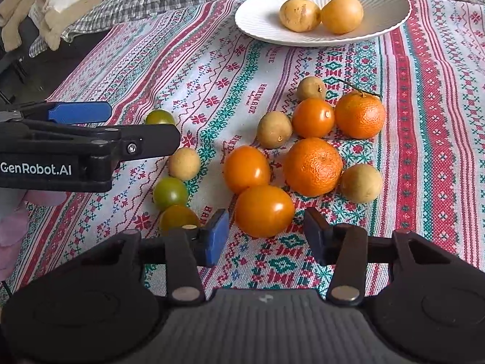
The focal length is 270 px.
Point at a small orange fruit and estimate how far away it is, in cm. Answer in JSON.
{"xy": [312, 165], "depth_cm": 16.1}
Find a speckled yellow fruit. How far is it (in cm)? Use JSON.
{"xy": [185, 161], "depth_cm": 19.9}
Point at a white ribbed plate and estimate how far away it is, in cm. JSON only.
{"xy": [387, 7], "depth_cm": 26.4}
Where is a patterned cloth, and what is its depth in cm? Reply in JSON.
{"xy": [463, 153], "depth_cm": 15.7}
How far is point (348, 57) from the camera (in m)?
0.246
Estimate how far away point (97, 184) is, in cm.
9.5
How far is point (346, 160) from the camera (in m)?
0.184
